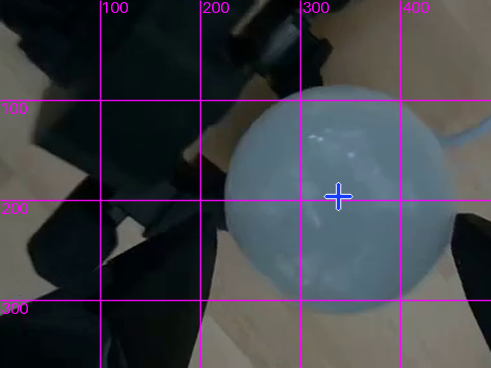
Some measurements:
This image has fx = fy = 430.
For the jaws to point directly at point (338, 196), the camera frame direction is up.
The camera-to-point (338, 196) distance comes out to 3.7 inches.
